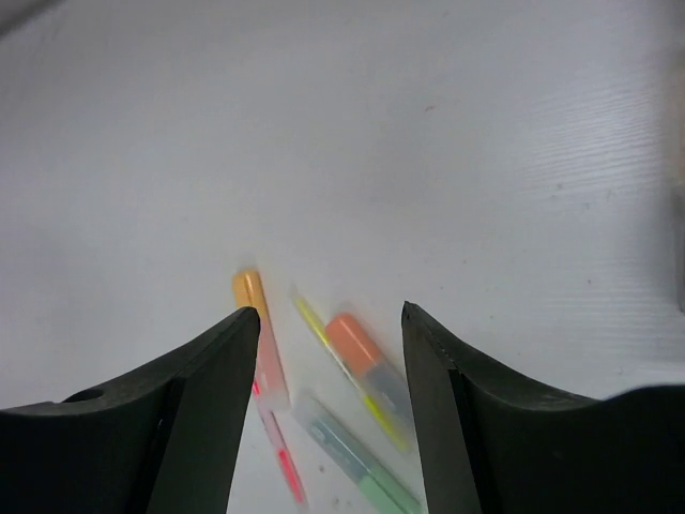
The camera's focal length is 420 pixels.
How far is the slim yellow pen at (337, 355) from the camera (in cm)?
31.7
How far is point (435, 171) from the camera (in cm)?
28.9
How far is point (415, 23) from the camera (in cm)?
29.3
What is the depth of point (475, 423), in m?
0.066
